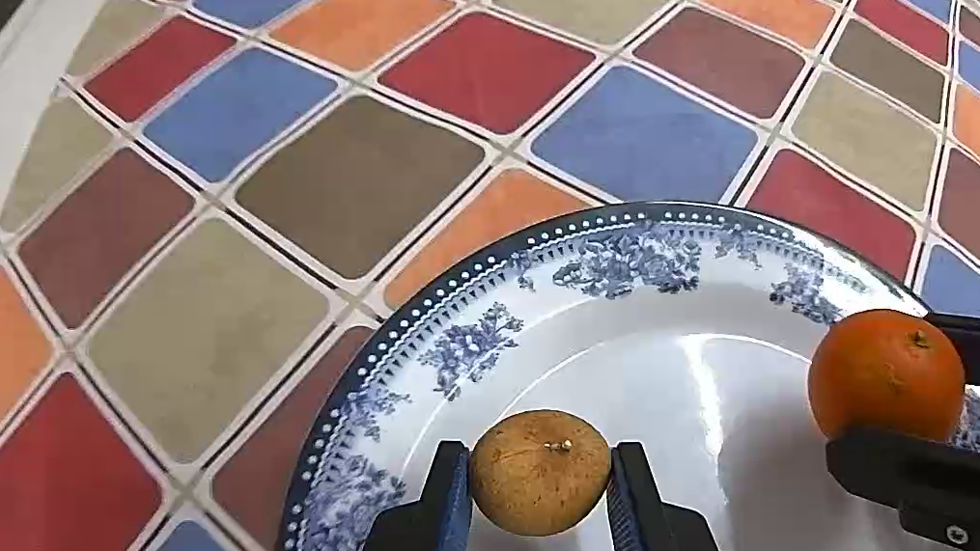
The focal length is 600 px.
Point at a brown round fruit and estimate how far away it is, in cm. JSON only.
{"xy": [543, 465], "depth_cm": 10.2}
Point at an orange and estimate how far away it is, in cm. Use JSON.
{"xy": [891, 370], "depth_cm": 11.7}
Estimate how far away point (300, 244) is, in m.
0.18
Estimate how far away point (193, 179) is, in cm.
19.6
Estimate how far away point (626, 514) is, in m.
0.10
